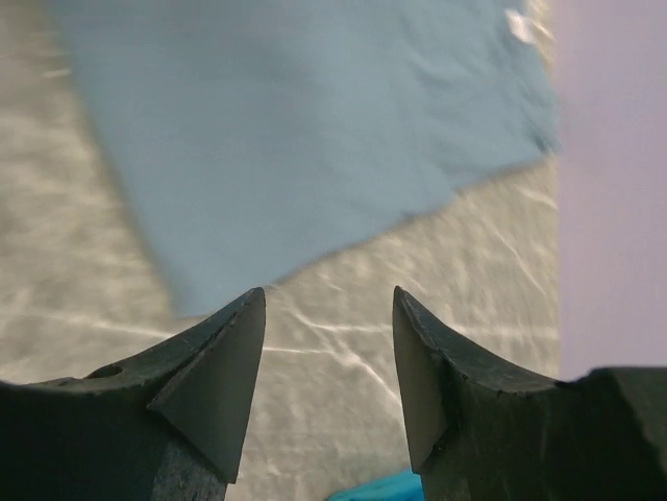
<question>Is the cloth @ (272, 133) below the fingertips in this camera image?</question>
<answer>No.</answer>
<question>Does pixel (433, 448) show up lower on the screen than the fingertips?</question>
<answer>Yes.</answer>
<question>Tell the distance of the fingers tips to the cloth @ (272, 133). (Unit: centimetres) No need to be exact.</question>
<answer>Around 18 cm, I'd say.</answer>
